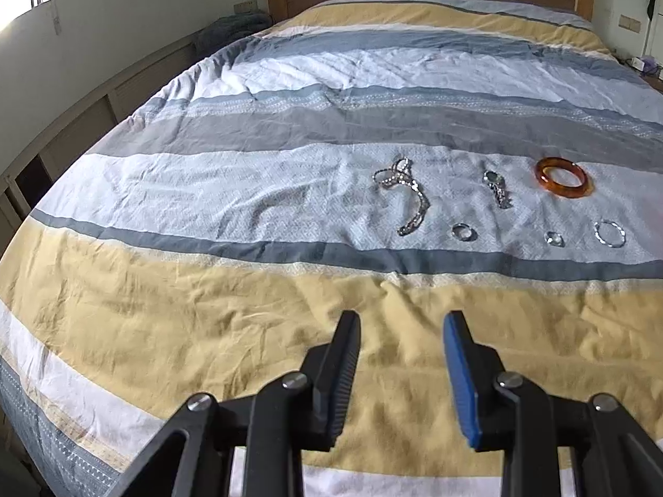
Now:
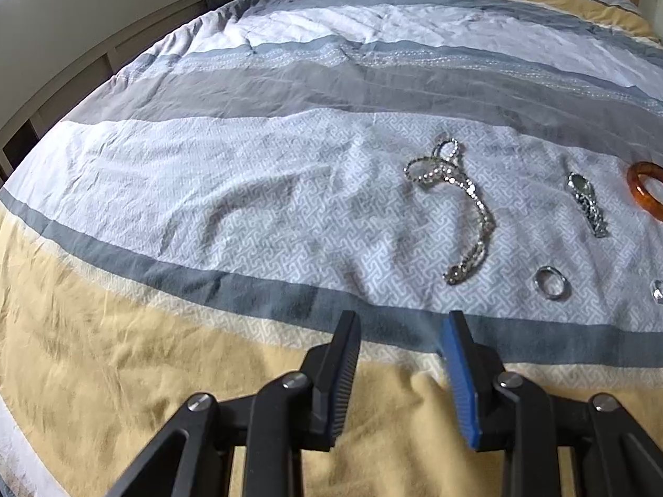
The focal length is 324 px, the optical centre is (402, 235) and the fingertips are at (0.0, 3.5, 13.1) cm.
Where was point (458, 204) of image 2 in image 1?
[406, 195]
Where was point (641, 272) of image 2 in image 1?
[535, 227]
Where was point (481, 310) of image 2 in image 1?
[418, 246]
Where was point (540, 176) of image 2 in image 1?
[463, 175]
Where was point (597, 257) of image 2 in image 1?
[499, 219]
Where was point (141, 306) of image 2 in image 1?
[209, 267]
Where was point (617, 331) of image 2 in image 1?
[509, 256]
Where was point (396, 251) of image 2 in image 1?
[369, 221]
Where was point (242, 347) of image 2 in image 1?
[281, 278]
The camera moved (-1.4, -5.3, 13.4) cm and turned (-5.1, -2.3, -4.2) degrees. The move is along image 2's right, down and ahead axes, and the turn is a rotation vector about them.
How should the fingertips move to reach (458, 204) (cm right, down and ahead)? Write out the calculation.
Same point in image 1: (406, 195)
Lens distortion: small
Without the rotation = (406, 195) rotated by (5.1, 2.3, 4.2) degrees = (423, 166)
Parallax in y = 166 - 204 = -38 px
Pixels from centre = 166 - 235 = -69 px
Depth = (focal length · move down - pixels from centre · move ahead) / parallax = (324 · (-5.3) - (-69) · 13.4) / (-38) = (-1717.2 - (-924.6)) / (-38) = -792.6 / (-38) = 20.9 cm
Right of the camera = (x - centre x) · depth / focal length = (458 - 402) · 20.9 / 324 = 3.6 cm
Down from the camera = (y - centre y) · depth / focal length = (204 - 235) · 20.9 / 324 = -2.0 cm
From the fingertips = (right, down, depth) - fingertips = (3.6, -2.0, 20.9) - (0.0, 3.5, 13.1) = (3.6, -5.5, 7.8) cm
Would the fingertips close on that exact spot? no
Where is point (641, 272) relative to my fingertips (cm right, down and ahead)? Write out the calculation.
Same point in image 1: (535, 227)
Lens distortion: too large to triangulate
Depth ≈ 18.1 cm
Right of the camera ≈ 16.7 cm
Down from the camera ≈ 2.7 cm
From the fingertips = (right, down, depth) - fingertips = (16.7, 2.7, 18.1) - (0.0, 3.5, 13.1) = (16.7, -0.8, 5.0) cm
Would the fingertips close on that exact spot? no
